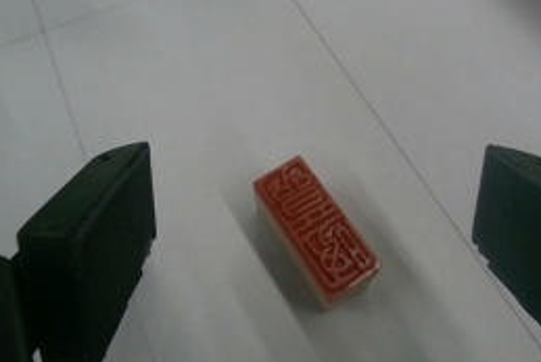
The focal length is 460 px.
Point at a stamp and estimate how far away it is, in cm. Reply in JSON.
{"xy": [314, 231], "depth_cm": 11.1}
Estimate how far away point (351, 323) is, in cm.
12.5
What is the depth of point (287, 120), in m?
0.155
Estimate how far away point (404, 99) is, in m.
0.158
